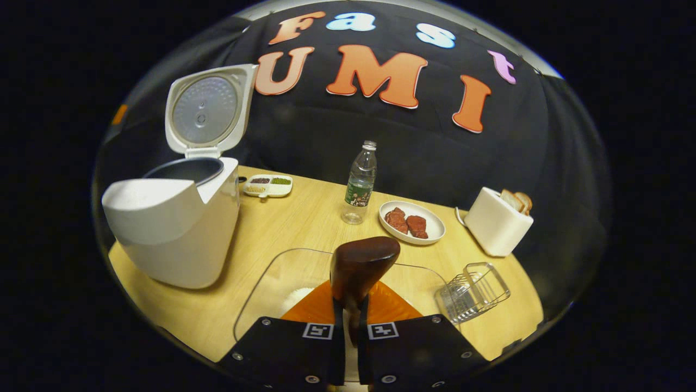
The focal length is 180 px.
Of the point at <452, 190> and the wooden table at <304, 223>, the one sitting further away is the point at <452, 190>.
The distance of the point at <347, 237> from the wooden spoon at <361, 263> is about 31.5 centimeters.
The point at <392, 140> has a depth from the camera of 62.3 centimeters.
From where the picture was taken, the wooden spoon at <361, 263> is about 7.0 centimeters away.
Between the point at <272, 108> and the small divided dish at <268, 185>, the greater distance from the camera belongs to the point at <272, 108>.
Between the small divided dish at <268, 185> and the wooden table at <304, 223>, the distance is 23.6 centimeters.
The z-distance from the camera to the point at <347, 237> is 37.9 centimeters.
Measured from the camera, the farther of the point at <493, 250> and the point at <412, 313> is the point at <493, 250>.
